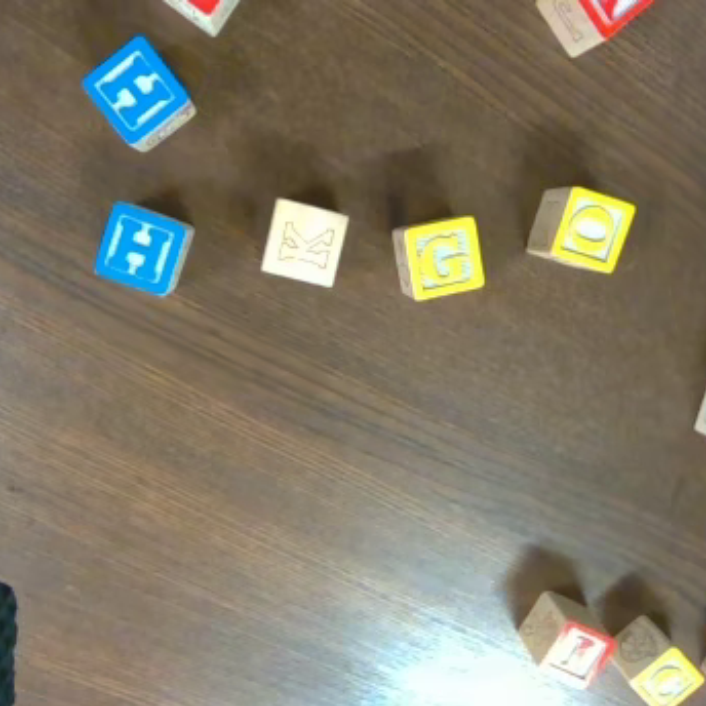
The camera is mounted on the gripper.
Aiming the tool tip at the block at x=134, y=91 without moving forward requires 8.0 cm left and 5.6 cm up.
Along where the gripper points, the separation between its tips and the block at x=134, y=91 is 20.5 cm.
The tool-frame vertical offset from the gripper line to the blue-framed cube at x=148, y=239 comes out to 0.2 cm up.
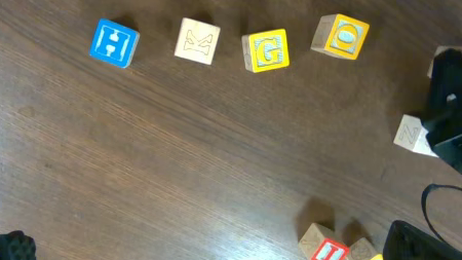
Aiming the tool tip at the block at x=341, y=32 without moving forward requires 11.6 cm right and 2.4 cm up.
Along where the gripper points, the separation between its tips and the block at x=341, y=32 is 20.8 cm.
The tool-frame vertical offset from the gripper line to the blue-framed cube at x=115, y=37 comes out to 2.3 cm up.
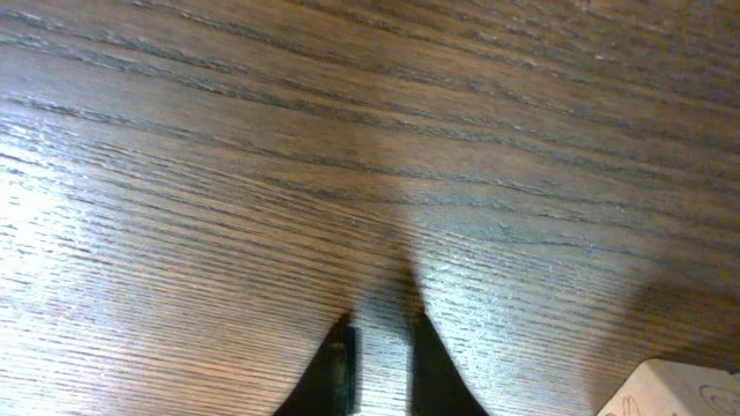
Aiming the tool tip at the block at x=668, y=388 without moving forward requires 8.0 cm right and 1.4 cm down.
